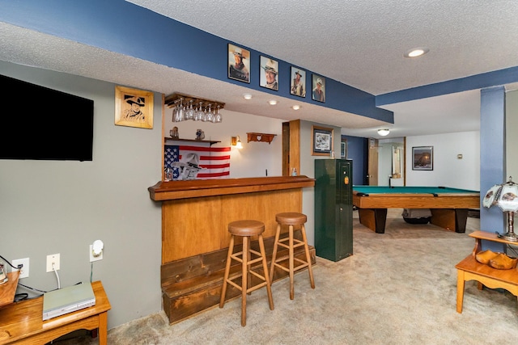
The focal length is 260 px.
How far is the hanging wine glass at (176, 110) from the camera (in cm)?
237.7
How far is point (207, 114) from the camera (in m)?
2.47
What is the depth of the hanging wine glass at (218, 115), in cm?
249.0
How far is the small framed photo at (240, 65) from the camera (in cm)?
201.2
